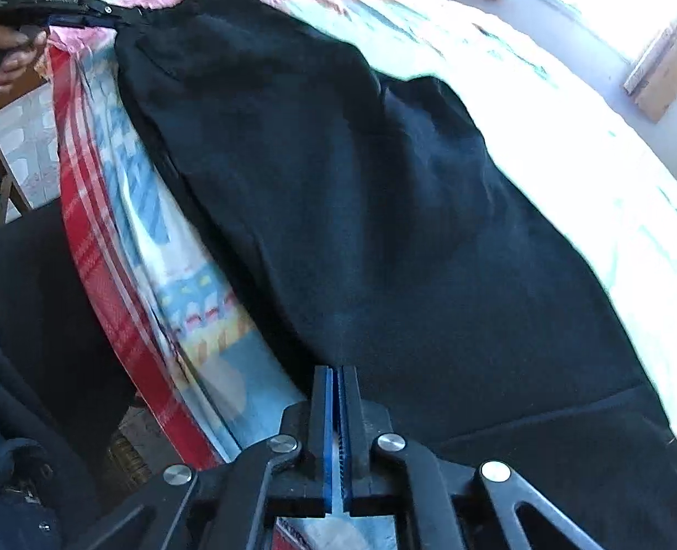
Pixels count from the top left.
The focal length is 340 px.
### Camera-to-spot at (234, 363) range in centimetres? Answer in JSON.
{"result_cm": 14.4}

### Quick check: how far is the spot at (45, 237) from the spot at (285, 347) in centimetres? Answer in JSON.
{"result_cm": 23.8}

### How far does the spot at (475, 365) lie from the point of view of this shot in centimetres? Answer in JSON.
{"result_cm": 15.7}

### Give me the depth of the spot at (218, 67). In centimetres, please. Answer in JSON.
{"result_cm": 21.9}

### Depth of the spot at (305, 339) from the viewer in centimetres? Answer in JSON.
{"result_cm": 14.5}

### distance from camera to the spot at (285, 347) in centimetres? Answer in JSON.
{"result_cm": 14.8}

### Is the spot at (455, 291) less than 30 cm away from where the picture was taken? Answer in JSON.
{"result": true}

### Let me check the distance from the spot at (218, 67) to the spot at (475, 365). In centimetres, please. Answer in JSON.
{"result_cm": 27.2}

